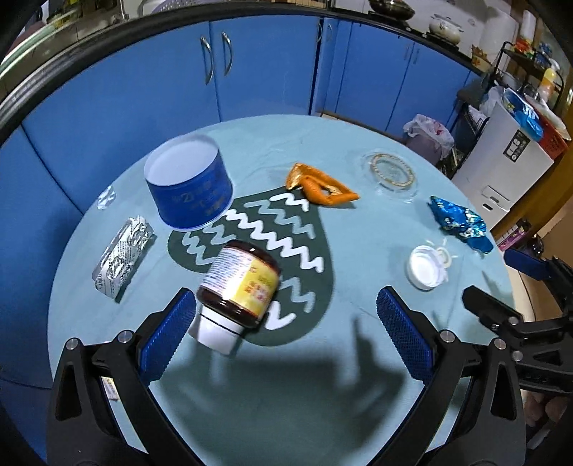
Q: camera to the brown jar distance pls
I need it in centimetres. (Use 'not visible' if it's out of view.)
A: 11.9 centimeters
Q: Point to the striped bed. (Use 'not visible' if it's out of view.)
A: not visible
